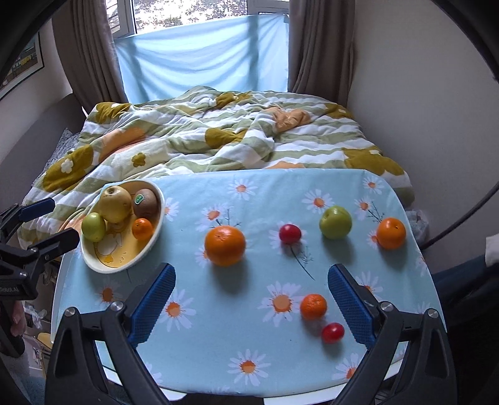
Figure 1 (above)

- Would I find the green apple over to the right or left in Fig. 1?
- right
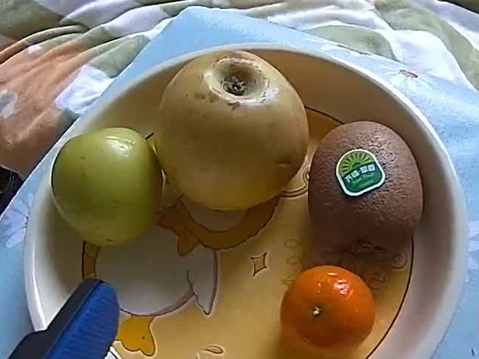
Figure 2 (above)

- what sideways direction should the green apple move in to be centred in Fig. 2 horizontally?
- right
